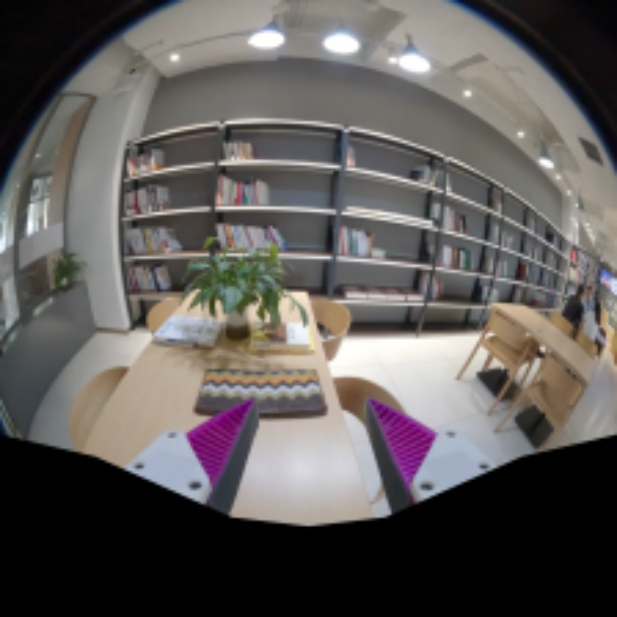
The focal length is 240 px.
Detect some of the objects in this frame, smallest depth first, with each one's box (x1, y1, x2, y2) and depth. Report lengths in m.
wooden table: [85, 292, 372, 523], 0.422 m
book: [196, 369, 328, 419], 0.625 m
wooden chair: [333, 377, 402, 504], 0.763 m
book: [154, 314, 220, 347], 0.833 m
book: [248, 322, 314, 353], 0.849 m
wooden chair: [146, 297, 182, 333], 1.074 m
wooden chair: [311, 297, 353, 361], 1.343 m
metal bookshelf: [118, 118, 581, 333], 2.375 m

